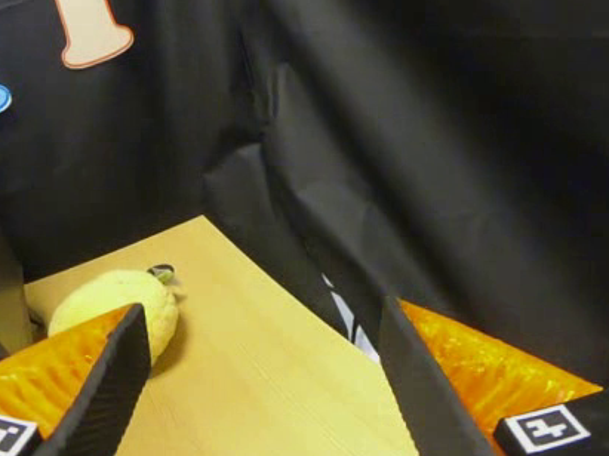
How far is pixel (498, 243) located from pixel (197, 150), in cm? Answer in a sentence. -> It's about 69.6 cm.
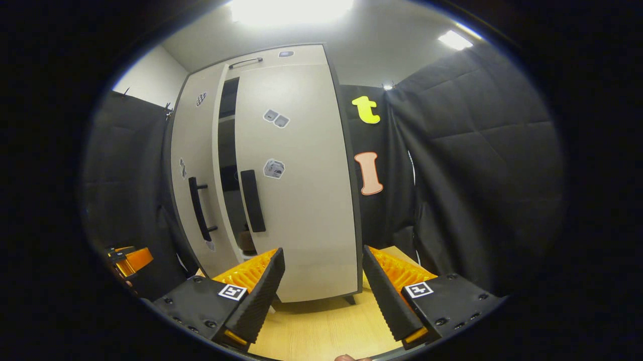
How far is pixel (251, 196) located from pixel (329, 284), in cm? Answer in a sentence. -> It's about 34.2 cm.
